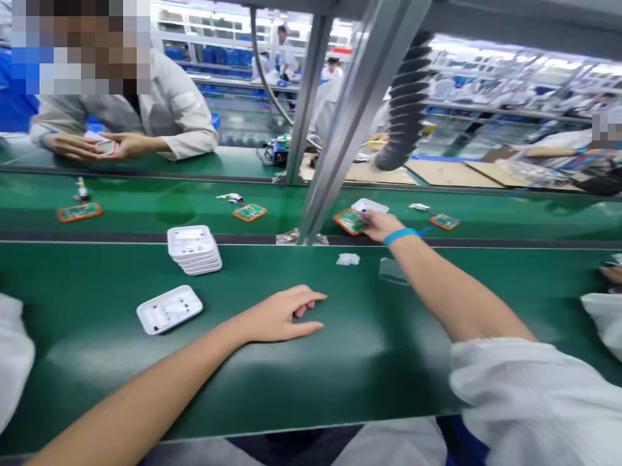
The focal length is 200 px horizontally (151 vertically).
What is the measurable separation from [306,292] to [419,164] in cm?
104.6

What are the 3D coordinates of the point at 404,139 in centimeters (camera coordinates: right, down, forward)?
(22.4, -30.1, 53.4)

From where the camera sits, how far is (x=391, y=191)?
87.5 centimetres

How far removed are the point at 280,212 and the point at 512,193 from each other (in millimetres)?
1029

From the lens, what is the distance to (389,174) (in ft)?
2.641

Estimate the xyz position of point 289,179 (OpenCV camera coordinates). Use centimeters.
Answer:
(-7.2, -23.2, 66.8)

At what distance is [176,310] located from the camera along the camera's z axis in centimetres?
30.6

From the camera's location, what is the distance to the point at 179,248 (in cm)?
31.7

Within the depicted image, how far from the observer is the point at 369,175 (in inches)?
29.74

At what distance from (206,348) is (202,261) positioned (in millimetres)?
169

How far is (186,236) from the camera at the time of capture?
1.108ft

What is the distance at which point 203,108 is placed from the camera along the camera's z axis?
2.351ft

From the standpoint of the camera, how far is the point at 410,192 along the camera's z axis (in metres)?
0.895

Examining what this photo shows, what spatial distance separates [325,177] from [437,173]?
0.892 m

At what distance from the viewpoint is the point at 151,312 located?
28.7cm

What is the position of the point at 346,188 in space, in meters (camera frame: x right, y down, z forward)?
(0.141, -0.241, 0.862)
